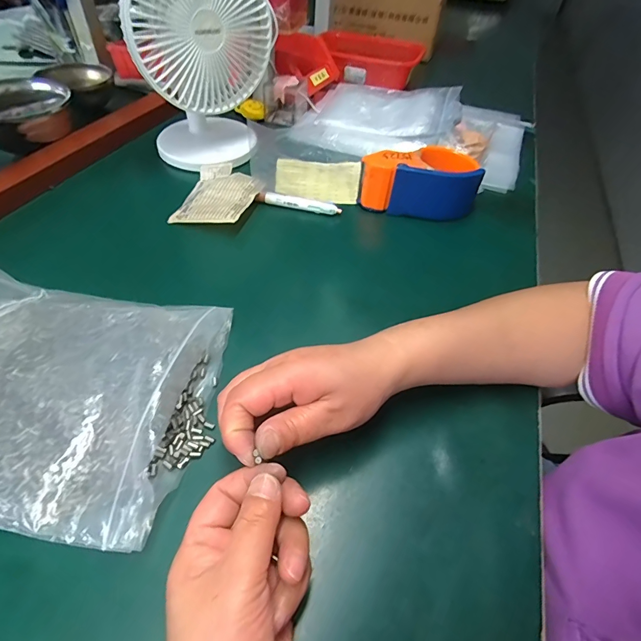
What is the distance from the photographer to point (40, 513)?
0.23 m

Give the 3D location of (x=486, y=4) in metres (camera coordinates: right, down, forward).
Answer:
(0.562, -1.070, 1.339)

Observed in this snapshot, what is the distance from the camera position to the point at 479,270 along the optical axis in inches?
18.26

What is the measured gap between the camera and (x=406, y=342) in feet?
0.91

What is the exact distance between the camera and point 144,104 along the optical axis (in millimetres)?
568

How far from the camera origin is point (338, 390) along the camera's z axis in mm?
238

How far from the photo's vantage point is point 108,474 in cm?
25.7

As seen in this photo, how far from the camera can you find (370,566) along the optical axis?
23.7 centimetres

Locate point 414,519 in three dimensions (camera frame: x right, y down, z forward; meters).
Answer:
(0.061, 0.129, 0.256)

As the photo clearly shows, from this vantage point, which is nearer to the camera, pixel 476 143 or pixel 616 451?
pixel 616 451

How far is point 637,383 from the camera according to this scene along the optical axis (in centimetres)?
25.3

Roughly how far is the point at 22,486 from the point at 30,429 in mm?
45

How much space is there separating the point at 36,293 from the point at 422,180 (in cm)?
40.4

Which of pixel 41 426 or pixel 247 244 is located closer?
pixel 41 426

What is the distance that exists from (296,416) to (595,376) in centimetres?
22.9

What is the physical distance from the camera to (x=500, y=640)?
0.22 m

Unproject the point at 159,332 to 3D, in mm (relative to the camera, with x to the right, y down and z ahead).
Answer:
(-134, 10, 329)

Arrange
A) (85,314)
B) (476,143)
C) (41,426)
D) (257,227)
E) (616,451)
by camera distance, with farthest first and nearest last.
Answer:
(476,143) → (257,227) → (85,314) → (41,426) → (616,451)

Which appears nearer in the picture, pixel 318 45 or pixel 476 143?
pixel 476 143

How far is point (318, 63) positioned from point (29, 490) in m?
0.76

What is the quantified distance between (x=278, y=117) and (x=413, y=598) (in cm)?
67.2

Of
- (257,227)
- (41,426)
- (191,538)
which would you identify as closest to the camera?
(191,538)

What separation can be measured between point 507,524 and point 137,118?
64.4 cm
